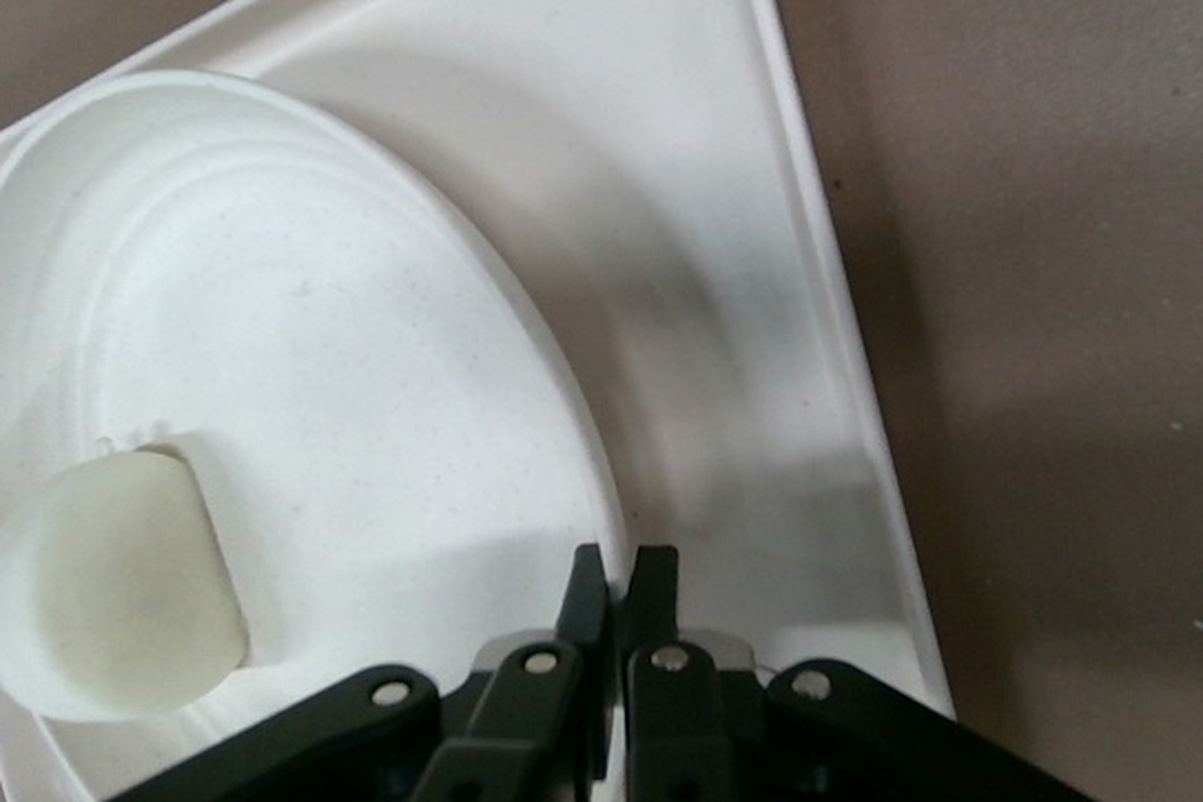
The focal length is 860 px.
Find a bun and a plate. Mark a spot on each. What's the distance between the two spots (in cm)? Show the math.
Bun: pixel (114, 585), depth ≈ 19.2 cm
Plate: pixel (302, 320), depth ≈ 19.1 cm
Difference in the image plane ≈ 7.5 cm
Depth difference = 19.2 − 19.1 = 0.1 cm
Distance = √(difference in the image plane² + depth difference²) = √(7.5² + 0.1²) = 7.5 cm
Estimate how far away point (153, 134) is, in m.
0.180
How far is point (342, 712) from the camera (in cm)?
10.5
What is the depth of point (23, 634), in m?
0.182
